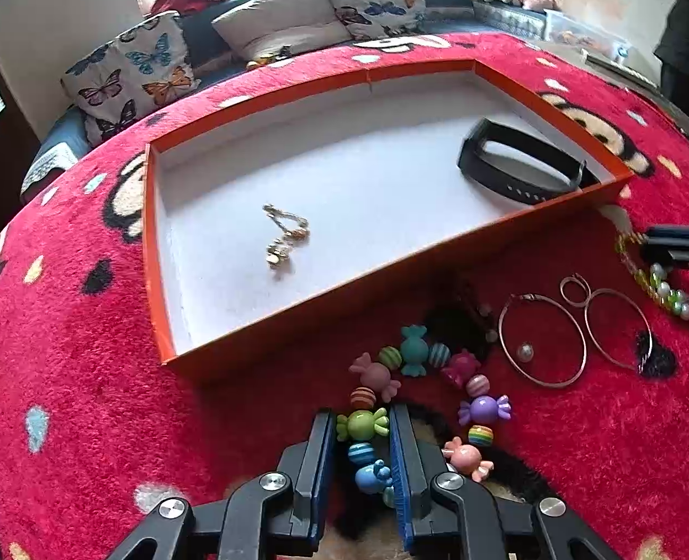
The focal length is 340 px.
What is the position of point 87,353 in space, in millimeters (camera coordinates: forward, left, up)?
(155, 153, -37)

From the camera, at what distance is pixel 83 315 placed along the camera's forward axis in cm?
17.2

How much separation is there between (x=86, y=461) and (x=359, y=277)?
16.7 centimetres

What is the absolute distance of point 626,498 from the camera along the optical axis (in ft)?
0.28

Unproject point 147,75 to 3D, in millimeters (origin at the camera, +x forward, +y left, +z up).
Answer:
(1106, 861, 930)

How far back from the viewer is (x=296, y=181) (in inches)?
8.09

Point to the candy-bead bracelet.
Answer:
(422, 386)

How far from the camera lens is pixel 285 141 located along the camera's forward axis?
0.23 m

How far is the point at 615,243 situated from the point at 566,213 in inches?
1.90

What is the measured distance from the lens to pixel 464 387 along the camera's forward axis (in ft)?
0.40

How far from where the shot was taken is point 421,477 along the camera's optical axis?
0.07m

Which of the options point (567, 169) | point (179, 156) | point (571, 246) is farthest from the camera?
point (179, 156)

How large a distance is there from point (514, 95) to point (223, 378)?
12.20 inches

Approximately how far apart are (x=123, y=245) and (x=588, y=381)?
285mm

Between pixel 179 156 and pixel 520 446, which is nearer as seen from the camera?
pixel 520 446

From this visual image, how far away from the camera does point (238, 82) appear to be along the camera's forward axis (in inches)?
13.46

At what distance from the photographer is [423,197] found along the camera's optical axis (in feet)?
0.62

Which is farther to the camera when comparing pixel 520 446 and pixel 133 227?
pixel 133 227
